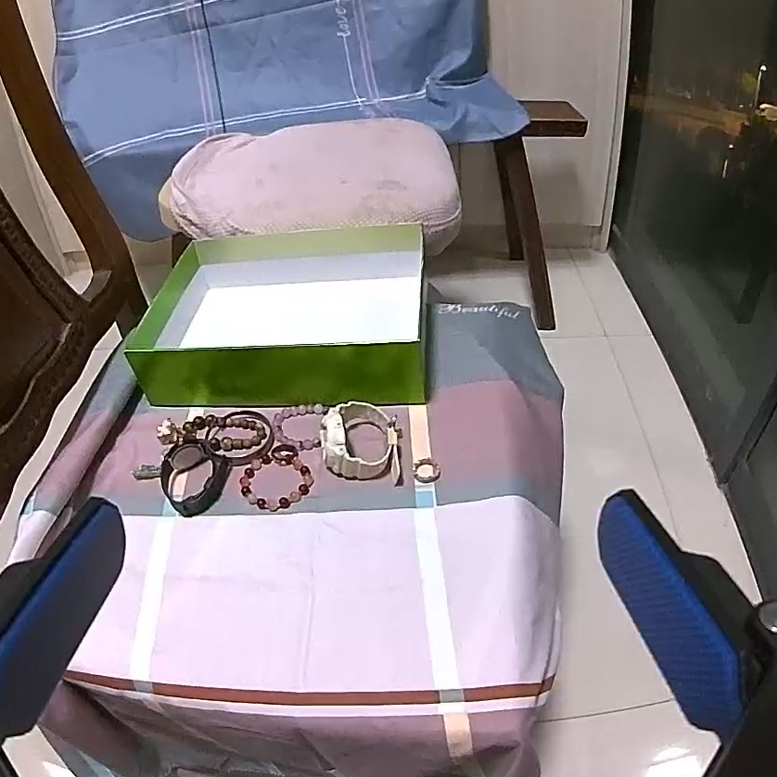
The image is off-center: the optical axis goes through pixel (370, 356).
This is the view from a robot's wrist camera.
**quick one: x, y, z of the jewelry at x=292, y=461 from the camera in mm? axes x right, y down, z forward.**
(-61, 104, 468)

